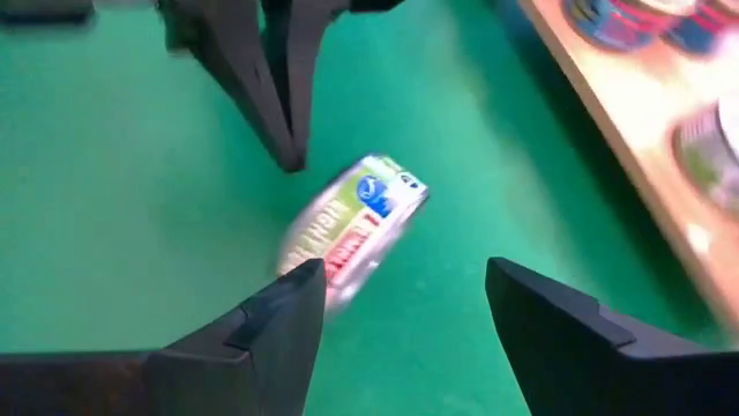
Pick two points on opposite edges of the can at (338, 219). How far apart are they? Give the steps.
True size ≈ 3.4 cm
Opposite edges: (314, 200), (383, 254)
Size in pixels = √((383 - 314)² + (254 - 200)²) = 88 px
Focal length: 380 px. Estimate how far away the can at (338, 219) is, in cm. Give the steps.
Distance = focal length · true size / size in pixels = 380 · 3.4 / 88 = 14.7 cm
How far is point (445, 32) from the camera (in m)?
0.32
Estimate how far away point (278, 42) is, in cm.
15.8
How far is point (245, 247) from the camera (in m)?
0.21
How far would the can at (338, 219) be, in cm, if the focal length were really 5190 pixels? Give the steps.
Distance = focal length · true size / size in pixels = 5190 · 3.4 / 88 = 200.5 cm
